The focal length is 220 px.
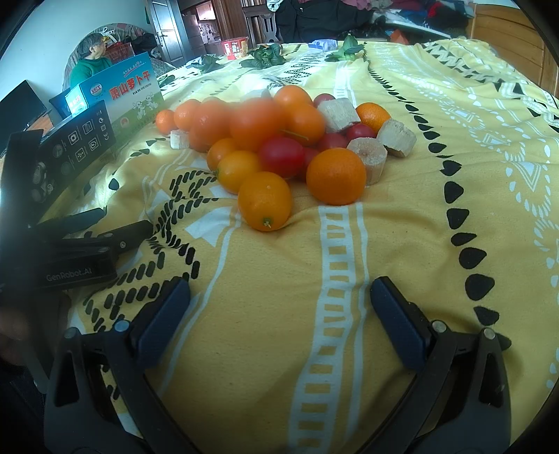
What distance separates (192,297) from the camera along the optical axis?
97 millimetres

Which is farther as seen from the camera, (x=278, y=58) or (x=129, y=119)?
(x=278, y=58)

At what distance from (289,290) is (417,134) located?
178 mm

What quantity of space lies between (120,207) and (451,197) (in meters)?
0.267

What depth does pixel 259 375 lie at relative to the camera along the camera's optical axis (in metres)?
0.067

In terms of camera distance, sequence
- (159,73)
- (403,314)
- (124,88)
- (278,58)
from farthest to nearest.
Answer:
(159,73) > (278,58) > (124,88) > (403,314)

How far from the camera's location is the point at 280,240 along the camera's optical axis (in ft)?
0.392

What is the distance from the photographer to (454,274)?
84mm

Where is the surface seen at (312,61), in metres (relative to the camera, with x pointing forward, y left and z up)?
(0.496, -0.107, 0.472)

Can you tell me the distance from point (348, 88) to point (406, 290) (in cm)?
30.6

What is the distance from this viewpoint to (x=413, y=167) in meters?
0.131

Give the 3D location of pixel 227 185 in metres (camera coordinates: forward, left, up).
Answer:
(0.146, 0.034, 0.025)

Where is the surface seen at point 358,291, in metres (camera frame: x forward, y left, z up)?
(0.092, -0.039, -0.032)

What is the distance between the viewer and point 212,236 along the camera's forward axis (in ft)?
0.409

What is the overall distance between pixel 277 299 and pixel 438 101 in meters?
0.354

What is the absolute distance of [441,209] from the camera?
10.8cm

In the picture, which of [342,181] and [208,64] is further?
[208,64]

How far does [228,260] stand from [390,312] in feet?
0.273

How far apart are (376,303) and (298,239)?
0.054 m

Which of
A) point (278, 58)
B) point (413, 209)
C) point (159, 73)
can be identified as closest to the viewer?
point (413, 209)

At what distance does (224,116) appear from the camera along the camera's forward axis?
0.164m

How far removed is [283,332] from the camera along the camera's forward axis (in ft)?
0.259
